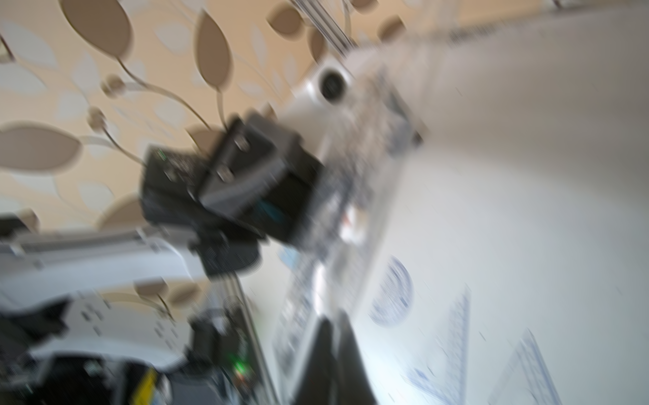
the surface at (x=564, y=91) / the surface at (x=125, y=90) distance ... 784 millimetres
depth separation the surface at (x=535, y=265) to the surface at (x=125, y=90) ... 286 millimetres
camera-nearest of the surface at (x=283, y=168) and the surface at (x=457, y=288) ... the surface at (x=283, y=168)
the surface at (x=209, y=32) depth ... 559 millimetres
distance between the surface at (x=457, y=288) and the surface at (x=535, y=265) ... 81 millimetres
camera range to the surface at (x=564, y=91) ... 265 millimetres
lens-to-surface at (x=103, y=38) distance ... 481 millimetres
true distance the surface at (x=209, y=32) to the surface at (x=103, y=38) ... 206 millimetres
